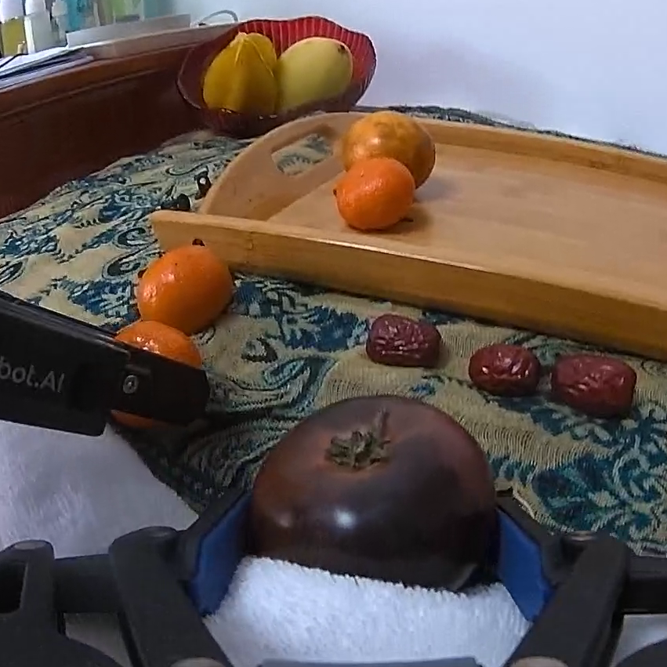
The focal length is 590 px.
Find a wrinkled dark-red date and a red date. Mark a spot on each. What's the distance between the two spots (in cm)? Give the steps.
Wrinkled dark-red date: at (397, 341), depth ≈ 21.3 cm
Red date: at (502, 369), depth ≈ 19.8 cm
Offset in the image plane ≈ 3.7 cm
Depth offset = 21.3 − 19.8 = 1.5 cm
Straight-line distance = √(offset in the image plane² + depth offset²) = √(3.7² + 1.5²) = 4.0 cm
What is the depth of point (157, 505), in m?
0.161
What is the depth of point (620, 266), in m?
0.270
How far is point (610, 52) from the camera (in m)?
0.601
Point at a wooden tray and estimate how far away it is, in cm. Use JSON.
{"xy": [602, 245], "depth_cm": 28.9}
